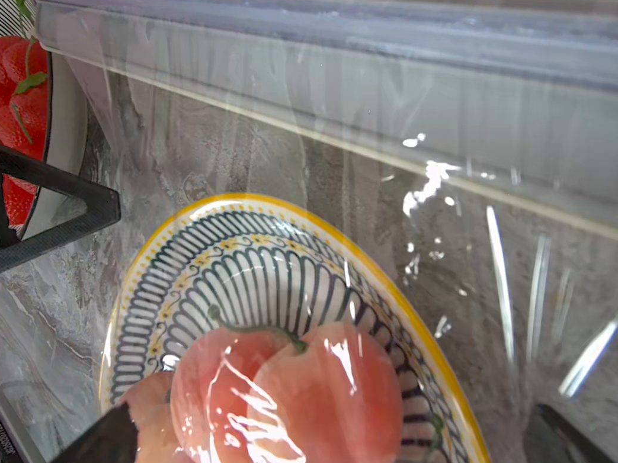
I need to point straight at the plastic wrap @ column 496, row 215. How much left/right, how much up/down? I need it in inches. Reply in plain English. The horizontal and vertical correction to target the plastic wrap @ column 496, row 215 is 2.3 inches right and 0.9 inches up.
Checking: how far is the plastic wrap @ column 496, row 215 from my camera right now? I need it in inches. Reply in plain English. Relative to the camera, the plastic wrap @ column 496, row 215 sits at a depth of 5.4 inches.
